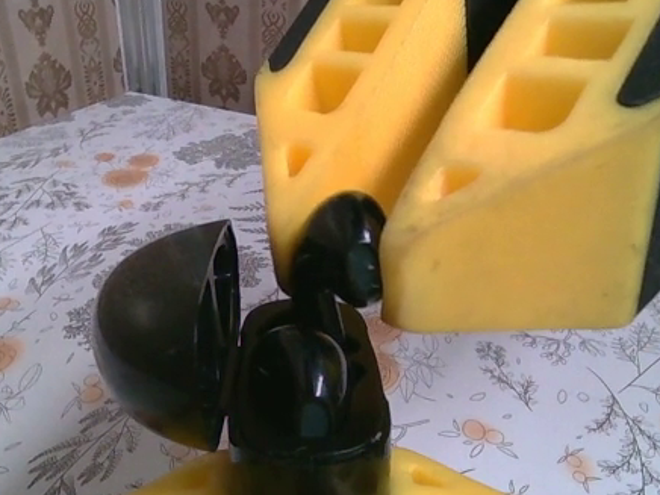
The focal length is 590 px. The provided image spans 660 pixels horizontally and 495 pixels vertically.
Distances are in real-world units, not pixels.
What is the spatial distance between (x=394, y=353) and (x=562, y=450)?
98 mm

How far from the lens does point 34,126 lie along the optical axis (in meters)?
0.615

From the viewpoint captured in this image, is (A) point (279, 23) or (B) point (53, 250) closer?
(B) point (53, 250)

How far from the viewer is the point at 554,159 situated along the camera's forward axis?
2.71 inches

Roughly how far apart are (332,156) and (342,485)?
4.4 centimetres

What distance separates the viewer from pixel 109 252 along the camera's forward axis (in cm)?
40.7

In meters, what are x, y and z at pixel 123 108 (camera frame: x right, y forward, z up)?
(-0.242, 0.683, 0.163)

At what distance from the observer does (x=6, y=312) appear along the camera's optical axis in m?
0.340

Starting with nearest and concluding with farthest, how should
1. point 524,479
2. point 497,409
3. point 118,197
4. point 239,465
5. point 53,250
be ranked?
point 239,465 → point 524,479 → point 497,409 → point 53,250 → point 118,197

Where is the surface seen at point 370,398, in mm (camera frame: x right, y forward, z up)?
(5, 73, -19)

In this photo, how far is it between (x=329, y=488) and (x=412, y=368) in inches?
10.52

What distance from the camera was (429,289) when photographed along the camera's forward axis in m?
0.074

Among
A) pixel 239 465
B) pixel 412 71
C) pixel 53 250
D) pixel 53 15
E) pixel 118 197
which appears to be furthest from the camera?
pixel 53 15

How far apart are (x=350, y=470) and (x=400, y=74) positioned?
6.1 centimetres

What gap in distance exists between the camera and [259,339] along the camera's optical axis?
72 millimetres

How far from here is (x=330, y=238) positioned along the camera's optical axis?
0.241ft

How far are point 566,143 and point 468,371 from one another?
27.2cm

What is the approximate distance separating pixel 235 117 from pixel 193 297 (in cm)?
63.3

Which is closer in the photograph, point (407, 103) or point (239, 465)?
point (239, 465)

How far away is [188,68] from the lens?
776mm

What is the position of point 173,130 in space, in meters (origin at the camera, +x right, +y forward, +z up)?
(-0.168, 0.627, 0.124)

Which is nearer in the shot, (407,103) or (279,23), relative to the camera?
(407,103)

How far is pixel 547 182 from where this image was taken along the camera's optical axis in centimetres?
6.9
